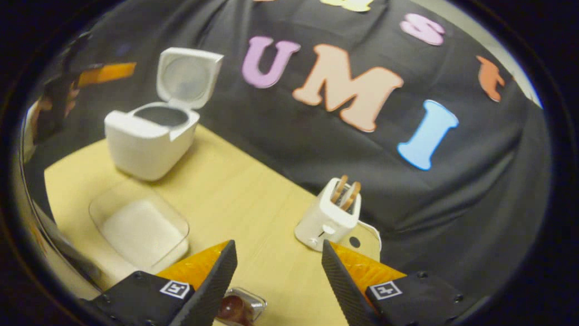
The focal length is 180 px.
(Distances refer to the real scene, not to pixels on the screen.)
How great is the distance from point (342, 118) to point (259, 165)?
0.412 m

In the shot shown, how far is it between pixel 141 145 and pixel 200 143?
408 millimetres

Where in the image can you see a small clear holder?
[245,305]

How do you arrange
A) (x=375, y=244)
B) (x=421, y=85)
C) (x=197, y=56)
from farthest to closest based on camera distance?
(x=375, y=244) → (x=421, y=85) → (x=197, y=56)

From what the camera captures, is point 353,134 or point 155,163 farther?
point 353,134

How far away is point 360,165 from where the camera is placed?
68.9 cm

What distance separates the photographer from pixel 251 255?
0.388m

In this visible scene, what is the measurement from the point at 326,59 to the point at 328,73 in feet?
0.230

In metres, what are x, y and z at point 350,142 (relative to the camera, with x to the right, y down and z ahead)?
(0.239, -0.095, 0.676)

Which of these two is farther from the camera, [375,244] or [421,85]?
[375,244]

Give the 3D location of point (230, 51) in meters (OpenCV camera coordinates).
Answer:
(-0.304, -0.674, 0.724)

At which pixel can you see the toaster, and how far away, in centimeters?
(327,218), 41.5 centimeters

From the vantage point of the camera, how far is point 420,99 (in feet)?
1.608

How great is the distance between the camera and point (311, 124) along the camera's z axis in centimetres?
71.6

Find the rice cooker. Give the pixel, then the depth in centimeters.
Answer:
(151, 140), 32.5 centimeters

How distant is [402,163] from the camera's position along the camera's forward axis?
603mm

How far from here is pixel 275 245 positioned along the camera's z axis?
44.8 centimetres

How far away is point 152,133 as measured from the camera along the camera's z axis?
0.331 m

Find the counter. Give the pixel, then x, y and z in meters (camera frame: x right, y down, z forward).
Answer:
(240, 201), at (-0.154, 0.138, 0.539)

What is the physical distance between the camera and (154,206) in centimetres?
34.6

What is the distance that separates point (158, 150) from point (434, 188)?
956mm
